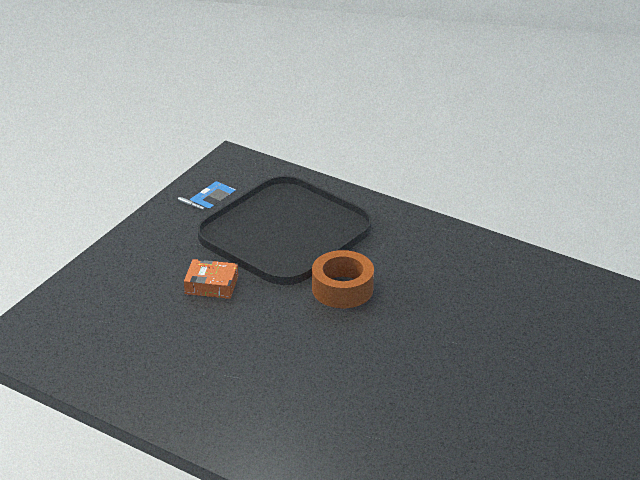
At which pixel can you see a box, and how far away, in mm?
(211, 278), 2426 mm

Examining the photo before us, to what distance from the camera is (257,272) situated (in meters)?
2.477

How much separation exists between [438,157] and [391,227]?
6.319 feet

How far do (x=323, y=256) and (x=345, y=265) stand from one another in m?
0.047

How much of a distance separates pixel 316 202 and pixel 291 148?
1888 millimetres

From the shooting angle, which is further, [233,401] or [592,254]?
[592,254]

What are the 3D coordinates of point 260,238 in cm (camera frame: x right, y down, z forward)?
(-11.8, -0.3, 257.6)

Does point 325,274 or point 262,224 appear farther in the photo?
point 262,224

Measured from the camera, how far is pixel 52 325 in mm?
2364

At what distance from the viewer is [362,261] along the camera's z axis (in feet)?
8.010

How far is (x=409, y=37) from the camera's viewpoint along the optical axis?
17.139 feet

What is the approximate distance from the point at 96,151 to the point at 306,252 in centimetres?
215.3

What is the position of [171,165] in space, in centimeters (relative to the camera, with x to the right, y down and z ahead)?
(-50.8, -25.5, 445.8)

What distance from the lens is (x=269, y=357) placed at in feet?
7.527

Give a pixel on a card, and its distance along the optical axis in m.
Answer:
(212, 194), 2.705 m

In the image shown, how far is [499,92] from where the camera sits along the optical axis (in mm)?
4868

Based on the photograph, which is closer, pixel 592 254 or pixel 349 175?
pixel 592 254

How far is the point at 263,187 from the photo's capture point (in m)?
2.714

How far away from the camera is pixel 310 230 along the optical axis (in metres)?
2.599
